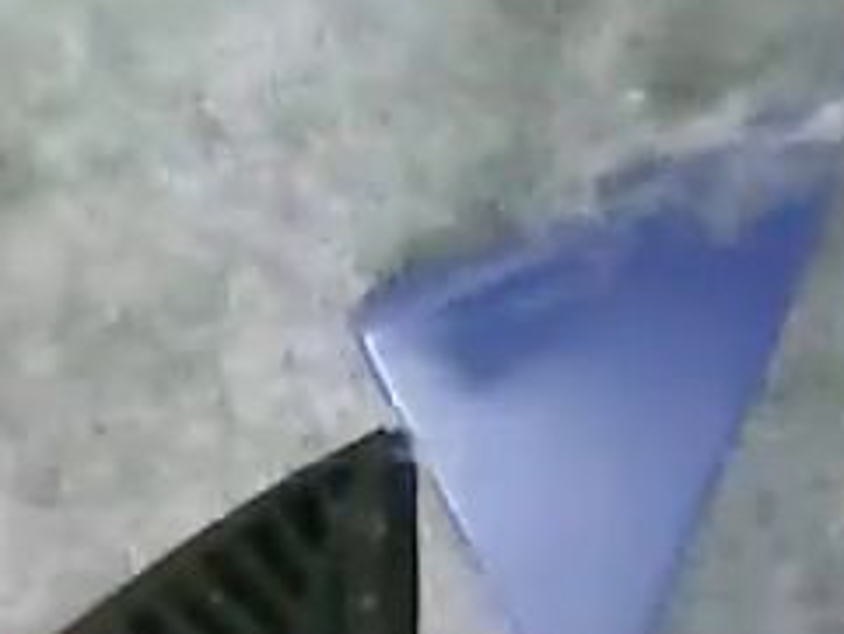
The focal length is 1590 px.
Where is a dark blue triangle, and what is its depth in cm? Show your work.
Position in the image: (611, 397)
Endpoints: (378, 280), (737, 437)
Apparent size = sqrt((737 - 378)^2 + (437 - 280)^2) = 392 px
Physical size ≈ 3.5 cm
Distance = focal length * physical size / apparent size = 1590 * 3.5 / 392 = 14.2 cm
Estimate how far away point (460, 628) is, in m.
0.151
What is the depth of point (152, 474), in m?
0.148
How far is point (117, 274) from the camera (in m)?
0.143
